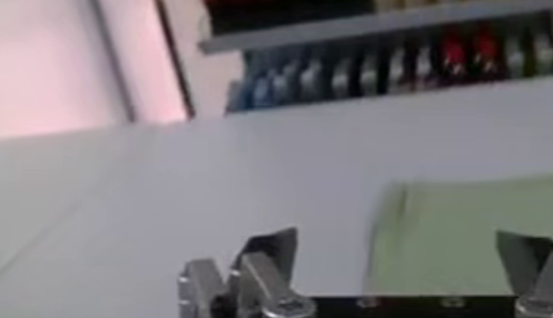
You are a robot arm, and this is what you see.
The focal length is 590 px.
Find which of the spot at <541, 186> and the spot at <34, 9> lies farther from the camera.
the spot at <34, 9>
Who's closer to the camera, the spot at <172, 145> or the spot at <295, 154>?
the spot at <295, 154>
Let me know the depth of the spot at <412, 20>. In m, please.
approx. 1.32m
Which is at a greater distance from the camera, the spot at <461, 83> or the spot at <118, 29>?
the spot at <118, 29>
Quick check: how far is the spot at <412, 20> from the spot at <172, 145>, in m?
approx. 0.79m
